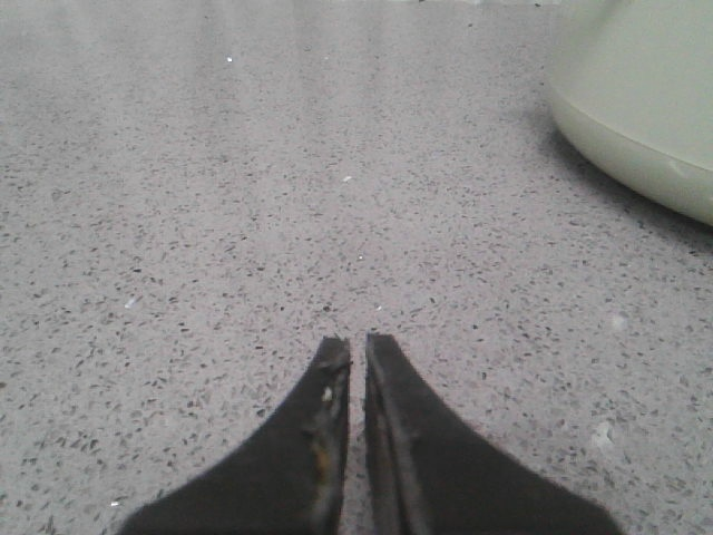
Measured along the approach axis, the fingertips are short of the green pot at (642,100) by 12.7 centimeters.
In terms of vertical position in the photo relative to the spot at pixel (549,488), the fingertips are further up.
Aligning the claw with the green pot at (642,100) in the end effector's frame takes 11.5 centimeters to the right and 4.8 centimeters up.
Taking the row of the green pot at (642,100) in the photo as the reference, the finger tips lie below it.
